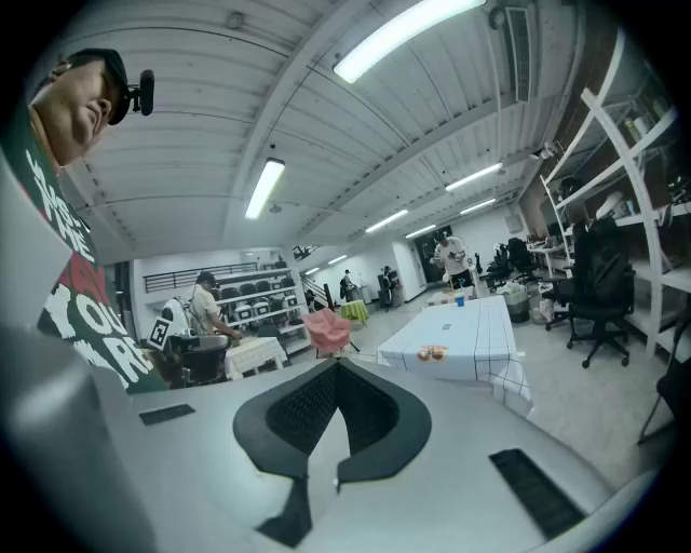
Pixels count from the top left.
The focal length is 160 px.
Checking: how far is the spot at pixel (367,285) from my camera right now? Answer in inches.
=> 240 in.
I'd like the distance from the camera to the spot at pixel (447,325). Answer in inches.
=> 32 in.
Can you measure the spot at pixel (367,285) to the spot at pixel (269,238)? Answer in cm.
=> 379 cm.
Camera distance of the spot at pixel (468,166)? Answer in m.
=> 2.62 m.
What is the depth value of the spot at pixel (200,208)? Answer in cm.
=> 206 cm.
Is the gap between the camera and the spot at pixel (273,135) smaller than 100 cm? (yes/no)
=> No.
